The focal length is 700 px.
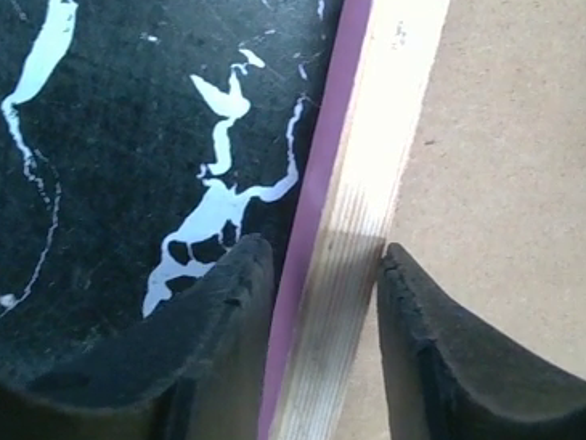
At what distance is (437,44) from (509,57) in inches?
0.94

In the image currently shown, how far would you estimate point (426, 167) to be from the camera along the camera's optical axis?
153mm

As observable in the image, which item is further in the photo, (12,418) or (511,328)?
(511,328)

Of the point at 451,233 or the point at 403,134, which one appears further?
the point at 451,233

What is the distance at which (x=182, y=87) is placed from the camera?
146mm

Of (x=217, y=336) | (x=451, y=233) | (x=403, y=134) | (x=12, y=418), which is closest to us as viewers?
(x=12, y=418)

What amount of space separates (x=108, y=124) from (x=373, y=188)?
57 mm

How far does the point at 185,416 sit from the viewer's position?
0.211 feet

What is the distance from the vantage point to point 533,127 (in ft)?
0.508

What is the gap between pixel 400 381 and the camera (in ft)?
0.323

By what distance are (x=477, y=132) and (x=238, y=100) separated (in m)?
0.053

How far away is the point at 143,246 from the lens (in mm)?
157

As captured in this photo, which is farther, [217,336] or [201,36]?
[201,36]

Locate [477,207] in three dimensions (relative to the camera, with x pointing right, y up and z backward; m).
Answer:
(0.043, 0.003, -0.159)

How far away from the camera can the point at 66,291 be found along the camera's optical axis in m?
0.158

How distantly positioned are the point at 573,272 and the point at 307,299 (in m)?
0.071

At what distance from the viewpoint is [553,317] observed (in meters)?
0.174

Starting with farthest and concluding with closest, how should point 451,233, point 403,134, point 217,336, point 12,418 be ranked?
point 451,233, point 403,134, point 217,336, point 12,418

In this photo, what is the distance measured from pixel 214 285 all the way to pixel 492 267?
3.09 inches

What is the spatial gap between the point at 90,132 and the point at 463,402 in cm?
10.5

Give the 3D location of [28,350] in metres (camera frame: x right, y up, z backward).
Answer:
(-0.059, -0.029, -0.161)

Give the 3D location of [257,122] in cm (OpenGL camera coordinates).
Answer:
(-0.7, 2.1, -15.2)

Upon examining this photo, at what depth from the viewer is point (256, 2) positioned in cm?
14.3
